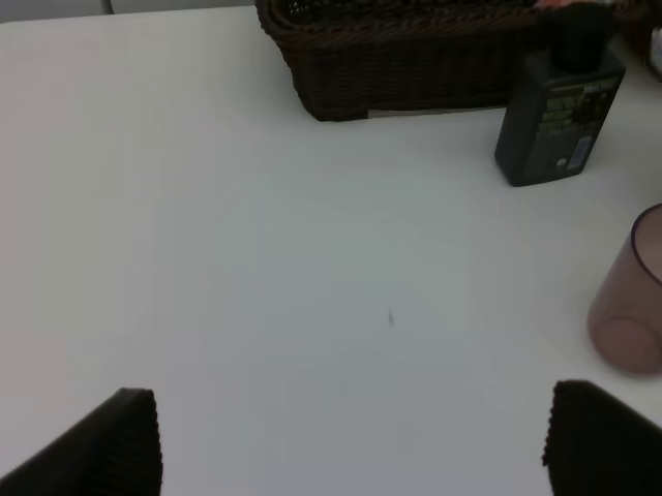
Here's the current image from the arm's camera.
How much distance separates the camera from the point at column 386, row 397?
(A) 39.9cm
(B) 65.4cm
A
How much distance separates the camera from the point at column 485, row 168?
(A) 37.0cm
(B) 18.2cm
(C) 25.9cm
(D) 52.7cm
D
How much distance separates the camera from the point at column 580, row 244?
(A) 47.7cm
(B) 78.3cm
A
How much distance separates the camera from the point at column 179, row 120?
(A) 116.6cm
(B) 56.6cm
B
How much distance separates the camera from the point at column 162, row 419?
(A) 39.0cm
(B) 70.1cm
A
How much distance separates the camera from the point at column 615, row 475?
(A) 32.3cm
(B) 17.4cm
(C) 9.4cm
C
